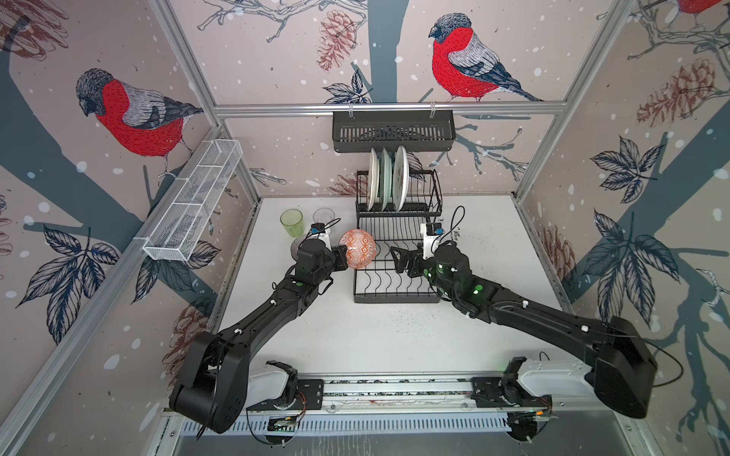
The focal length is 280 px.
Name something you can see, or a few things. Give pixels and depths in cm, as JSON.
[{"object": "horizontal aluminium frame bar", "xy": [220, 109], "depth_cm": 94.4}, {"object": "pale green plate", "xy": [385, 170], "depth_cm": 77.9}]
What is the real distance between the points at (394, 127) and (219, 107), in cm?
62.1
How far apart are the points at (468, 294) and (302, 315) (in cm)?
37.2
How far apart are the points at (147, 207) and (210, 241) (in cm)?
27.6
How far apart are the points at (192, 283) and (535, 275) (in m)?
1.15
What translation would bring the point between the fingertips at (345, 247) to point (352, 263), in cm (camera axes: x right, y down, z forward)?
2.6, 4.6, -2.8
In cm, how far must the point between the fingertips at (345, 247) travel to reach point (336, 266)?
10.5
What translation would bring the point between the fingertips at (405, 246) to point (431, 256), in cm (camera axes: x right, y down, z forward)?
5.5, 1.6, -8.9
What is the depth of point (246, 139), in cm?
106.2
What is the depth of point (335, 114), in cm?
93.3
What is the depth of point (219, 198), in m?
0.81
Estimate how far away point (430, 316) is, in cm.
88.8
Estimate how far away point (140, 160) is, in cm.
68.2
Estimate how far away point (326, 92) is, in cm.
93.1
